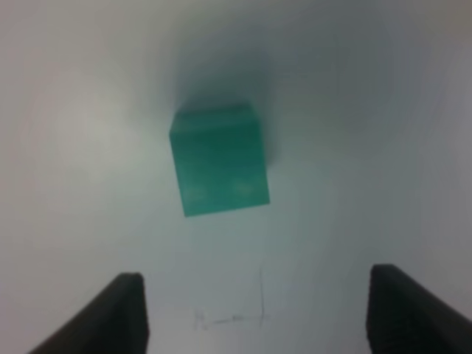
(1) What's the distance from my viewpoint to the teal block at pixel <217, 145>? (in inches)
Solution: ~7.7 in
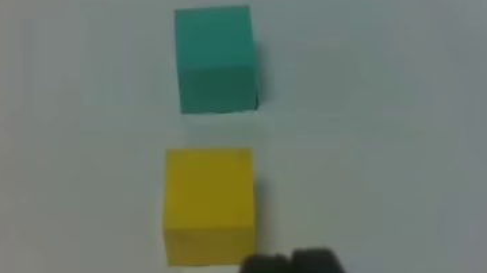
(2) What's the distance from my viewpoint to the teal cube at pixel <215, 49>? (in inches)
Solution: ~16.4 in
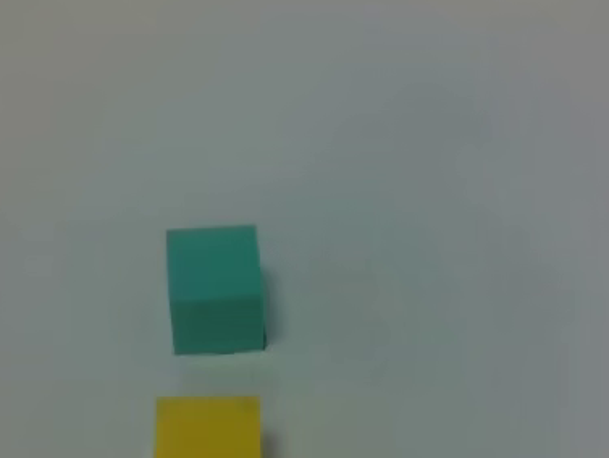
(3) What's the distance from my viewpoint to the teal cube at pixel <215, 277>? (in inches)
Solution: ~16.4 in
